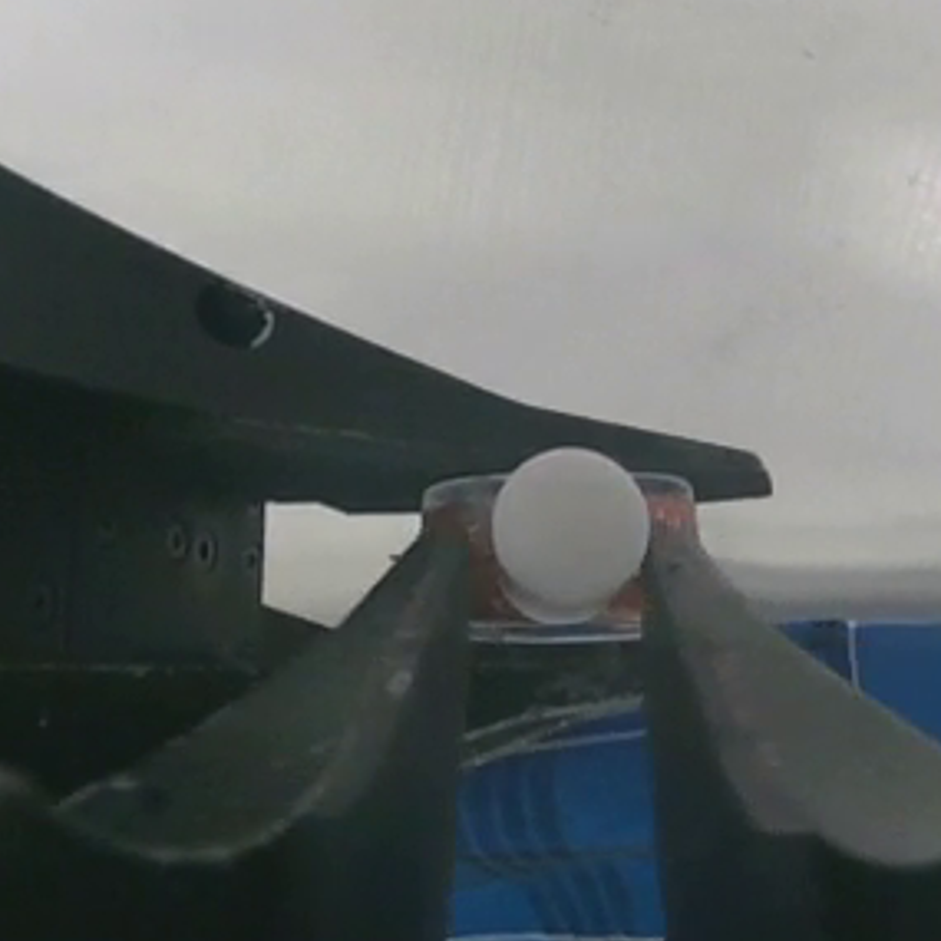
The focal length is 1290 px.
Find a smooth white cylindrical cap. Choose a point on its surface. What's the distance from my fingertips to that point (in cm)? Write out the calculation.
Where the fingertips would meet: pixel (553, 552), depth ~ 14.9 cm
Smooth white cylindrical cap: pixel (572, 516), depth ~ 12.4 cm
Forward = object depth - fingertip depth = 12.4 - 14.9 = -2.5 cm
Right of the fingertips ~ 0.2 cm
Down from the fingertips ~ -0.6 cm
Straight-line distance = sqrt(forward**2 + right**2 + down**2) = sqrt((-2.5)**2 + 0.2**2 + (-0.6)**2) = 2.6 cm
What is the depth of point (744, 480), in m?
0.184
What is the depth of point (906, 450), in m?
0.387
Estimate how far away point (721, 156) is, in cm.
39.7
